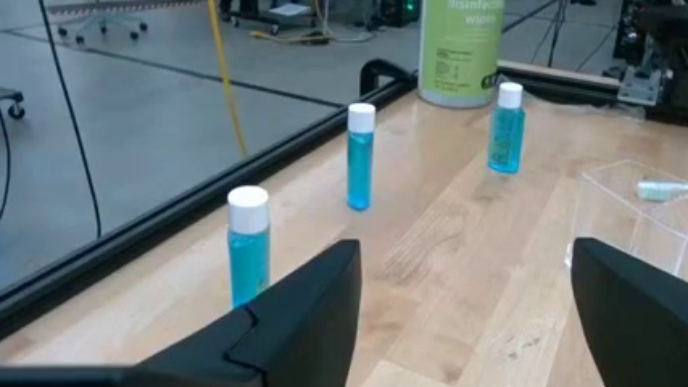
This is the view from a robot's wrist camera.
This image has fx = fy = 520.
- Which is closer to the camera if you compare the surface at (178, 212) and the surface at (186, 66)?
- The surface at (178, 212).
- Is the spot at (653, 216) nearer than 76cm to the camera or not? (yes/no)
- Yes.
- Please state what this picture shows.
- The picture shows a gripper's two dark fingers above a wooden work surface that holds several small bottles of blue liquid, a green container and a clear box.
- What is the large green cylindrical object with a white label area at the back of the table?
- It is a container of disinfecting wipes.
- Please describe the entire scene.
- Two dark gripper fingers extend over a light wooden tabletop on which three small white-capped bottles of blue liquid stand upright. A green canister is at the back, and a clear container with a further small bottle lying in it is on the right. Beyond the black edge of the table, a grey floor with cables and wheeled furniture is visible.
